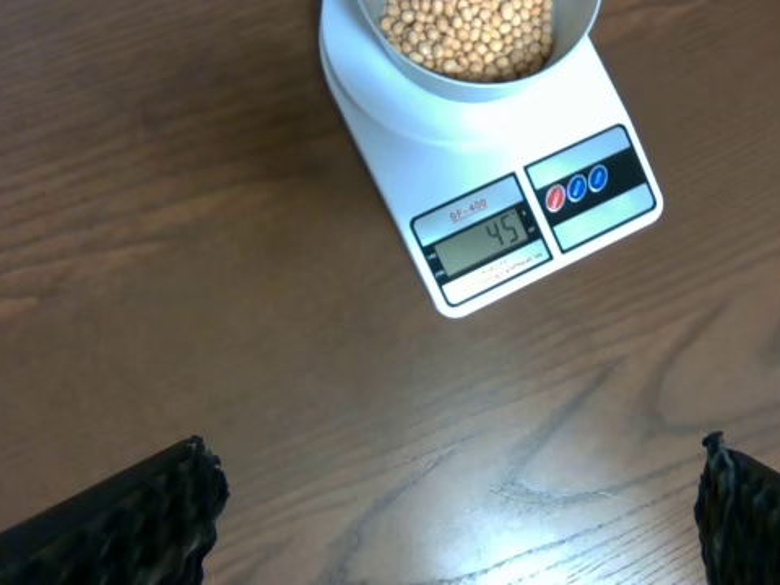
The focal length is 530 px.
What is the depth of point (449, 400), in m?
0.312
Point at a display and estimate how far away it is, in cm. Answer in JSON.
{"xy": [496, 234], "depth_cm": 30.3}
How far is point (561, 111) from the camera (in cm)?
30.8
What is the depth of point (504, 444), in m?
0.314
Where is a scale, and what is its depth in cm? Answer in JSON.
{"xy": [514, 176], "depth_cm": 30.4}
